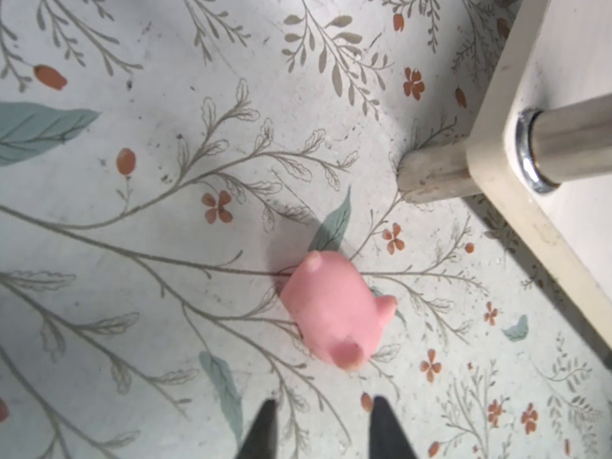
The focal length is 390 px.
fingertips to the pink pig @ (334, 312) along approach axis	4.6 cm
